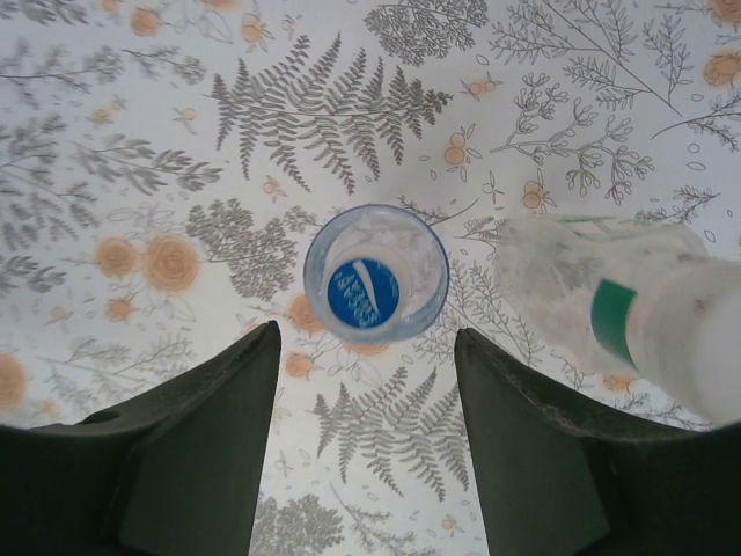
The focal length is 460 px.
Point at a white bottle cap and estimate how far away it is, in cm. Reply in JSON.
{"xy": [366, 289], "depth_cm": 15.3}
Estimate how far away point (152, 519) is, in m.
0.067
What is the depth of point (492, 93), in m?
0.289
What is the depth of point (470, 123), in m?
0.293
